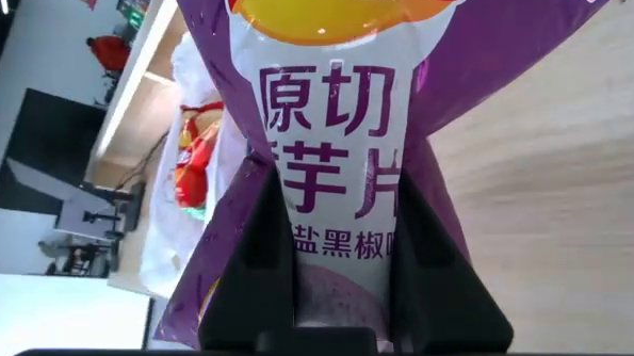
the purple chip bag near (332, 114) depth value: 3 inches
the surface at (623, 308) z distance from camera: 7 inches
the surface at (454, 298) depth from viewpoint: 3 inches
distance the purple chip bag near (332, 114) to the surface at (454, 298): 2 inches
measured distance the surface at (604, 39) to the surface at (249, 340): 10 inches
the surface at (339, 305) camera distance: 3 inches
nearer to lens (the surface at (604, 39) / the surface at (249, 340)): the surface at (249, 340)
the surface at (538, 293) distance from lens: 8 inches
